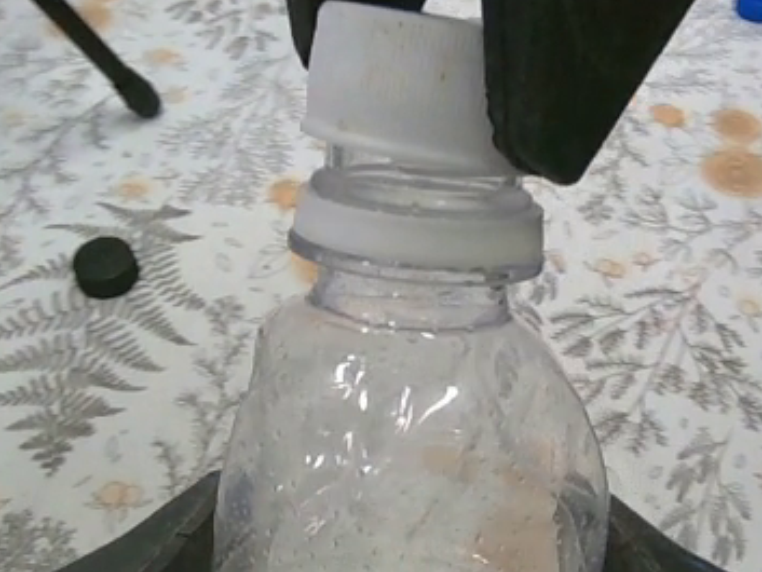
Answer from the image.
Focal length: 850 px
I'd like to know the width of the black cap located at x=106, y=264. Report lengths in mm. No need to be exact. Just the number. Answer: 27
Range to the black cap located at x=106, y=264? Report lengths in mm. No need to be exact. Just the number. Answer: 393
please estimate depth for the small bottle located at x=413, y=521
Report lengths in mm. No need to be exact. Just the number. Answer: 99
